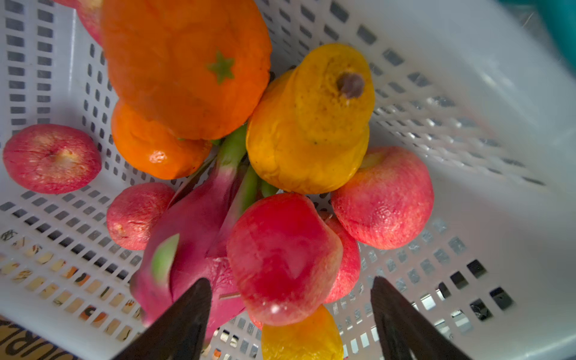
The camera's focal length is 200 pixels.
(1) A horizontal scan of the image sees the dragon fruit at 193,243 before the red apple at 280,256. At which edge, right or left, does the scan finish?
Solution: Right
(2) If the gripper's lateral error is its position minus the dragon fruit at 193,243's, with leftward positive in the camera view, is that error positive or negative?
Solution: Negative
